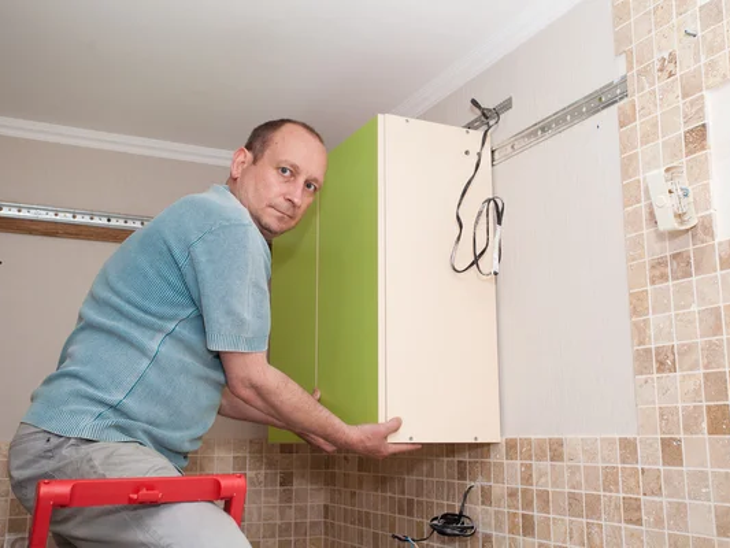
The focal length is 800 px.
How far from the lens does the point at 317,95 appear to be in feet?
9.89

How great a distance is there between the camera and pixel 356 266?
7.86ft

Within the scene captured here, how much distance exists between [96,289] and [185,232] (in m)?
0.25

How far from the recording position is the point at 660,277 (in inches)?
71.7

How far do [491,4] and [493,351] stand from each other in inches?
40.5

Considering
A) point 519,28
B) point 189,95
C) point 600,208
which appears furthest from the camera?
point 189,95

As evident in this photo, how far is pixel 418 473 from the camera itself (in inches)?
107

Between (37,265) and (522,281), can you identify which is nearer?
(522,281)

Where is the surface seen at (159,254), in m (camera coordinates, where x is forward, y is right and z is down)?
(1.74, -0.44, -0.04)

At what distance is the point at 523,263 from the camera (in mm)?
2315

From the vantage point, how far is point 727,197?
169cm

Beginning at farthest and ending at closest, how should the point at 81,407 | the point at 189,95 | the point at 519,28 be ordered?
the point at 189,95 > the point at 519,28 > the point at 81,407

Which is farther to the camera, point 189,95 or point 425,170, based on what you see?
point 189,95

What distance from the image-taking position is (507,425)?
2312 millimetres

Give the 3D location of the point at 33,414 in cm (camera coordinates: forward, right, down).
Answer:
(161, -66, 28)

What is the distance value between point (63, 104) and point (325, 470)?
6.03ft

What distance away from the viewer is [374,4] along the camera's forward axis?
93.7 inches

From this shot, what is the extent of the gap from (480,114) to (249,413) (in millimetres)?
1201

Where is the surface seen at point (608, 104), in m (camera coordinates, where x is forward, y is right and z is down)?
(2.05, 0.63, -0.44)

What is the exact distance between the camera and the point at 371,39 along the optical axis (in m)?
2.58

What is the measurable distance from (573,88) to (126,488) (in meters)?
1.55

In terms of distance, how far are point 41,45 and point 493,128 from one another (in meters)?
1.51

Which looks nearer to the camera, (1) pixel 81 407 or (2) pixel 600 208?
(1) pixel 81 407
